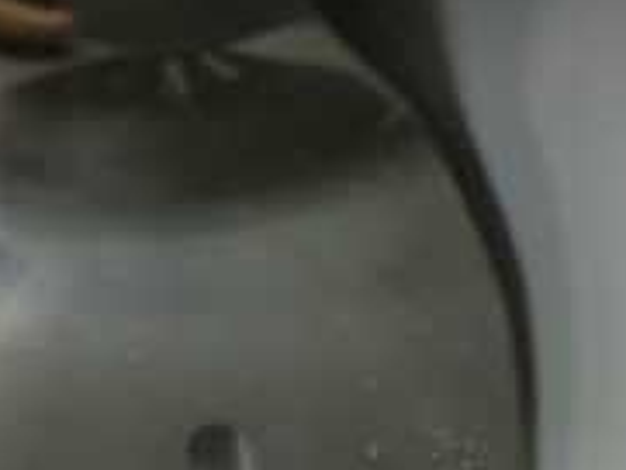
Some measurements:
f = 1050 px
Tell me the distance from the viewpoint to point (x=454, y=12). (Unit: mm) Answer in JSON.
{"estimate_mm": 72}
Could you estimate how far point (x=281, y=198) is from the camera? (Unit: mm) Answer in JSON.
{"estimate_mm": 76}
Let me know the depth of point (x=575, y=105). (Unit: mm) Answer in JSON.
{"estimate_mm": 72}
Find the distance between point (x=593, y=406) and the camera. (Unit: mm) Answer in JSON.
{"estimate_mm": 79}
how far away is point (x=150, y=247) from the camera in this shot
(Unit: mm) Answer in JSON.
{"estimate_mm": 77}
Let me know the depth of point (x=617, y=412). (Unit: mm) Answer in JSON.
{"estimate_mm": 79}
